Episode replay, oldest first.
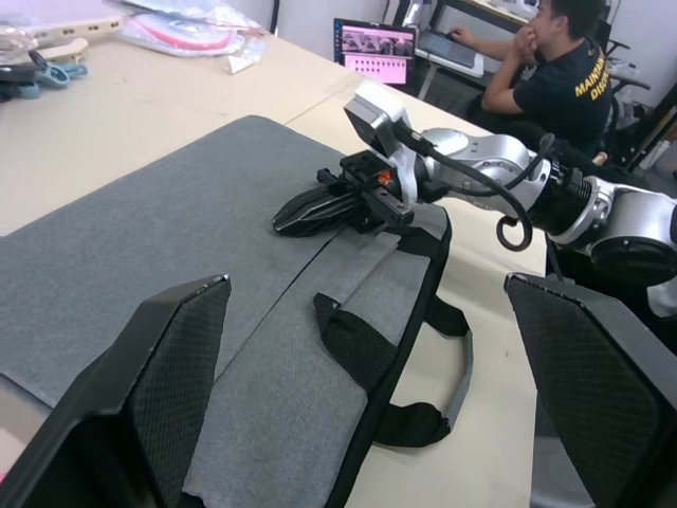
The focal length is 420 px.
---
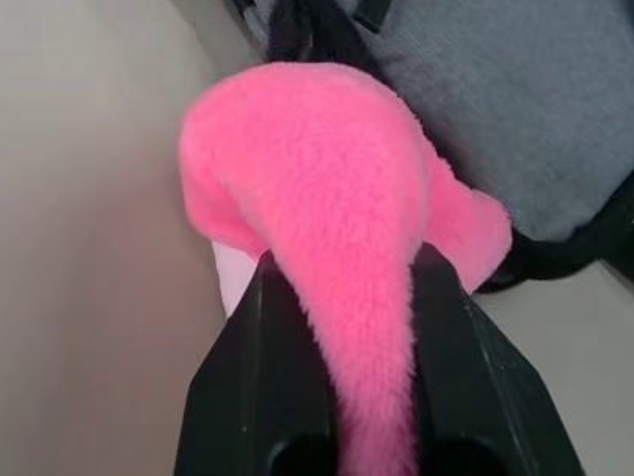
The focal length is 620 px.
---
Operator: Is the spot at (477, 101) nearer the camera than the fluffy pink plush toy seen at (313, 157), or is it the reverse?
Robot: the fluffy pink plush toy seen at (313, 157)
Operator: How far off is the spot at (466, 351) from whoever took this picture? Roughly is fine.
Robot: 0.06 m
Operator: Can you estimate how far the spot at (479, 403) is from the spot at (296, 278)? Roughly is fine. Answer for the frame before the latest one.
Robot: 0.17 m
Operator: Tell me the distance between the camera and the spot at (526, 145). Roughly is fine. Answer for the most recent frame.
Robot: 0.15 m
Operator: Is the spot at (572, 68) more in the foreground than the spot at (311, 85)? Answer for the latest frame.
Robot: nope
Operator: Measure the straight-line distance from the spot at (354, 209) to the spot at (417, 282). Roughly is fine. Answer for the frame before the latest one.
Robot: 0.08 m
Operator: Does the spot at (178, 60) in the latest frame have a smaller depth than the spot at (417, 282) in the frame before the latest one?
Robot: yep
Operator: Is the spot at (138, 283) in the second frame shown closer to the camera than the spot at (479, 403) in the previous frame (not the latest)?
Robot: yep
